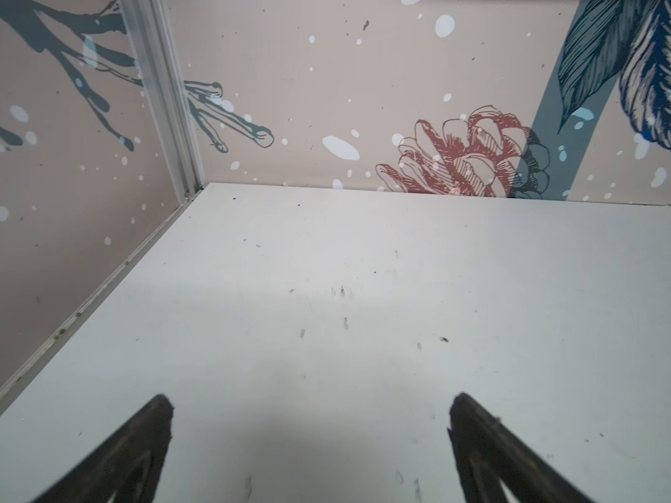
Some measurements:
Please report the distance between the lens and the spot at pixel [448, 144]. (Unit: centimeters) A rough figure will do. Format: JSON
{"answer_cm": 46}
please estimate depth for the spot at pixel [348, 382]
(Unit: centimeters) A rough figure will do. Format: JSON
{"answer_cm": 22}
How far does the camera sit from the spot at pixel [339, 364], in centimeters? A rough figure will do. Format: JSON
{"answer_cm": 23}
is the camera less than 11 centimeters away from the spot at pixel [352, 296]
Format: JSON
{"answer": false}
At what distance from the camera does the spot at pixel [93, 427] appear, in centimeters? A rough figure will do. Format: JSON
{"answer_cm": 18}
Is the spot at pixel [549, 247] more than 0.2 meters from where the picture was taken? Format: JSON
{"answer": true}
